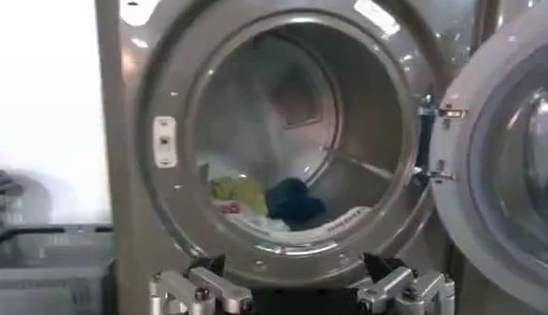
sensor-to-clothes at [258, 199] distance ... 180 millimetres.
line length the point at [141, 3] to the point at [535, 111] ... 115 millimetres.
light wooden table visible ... No.
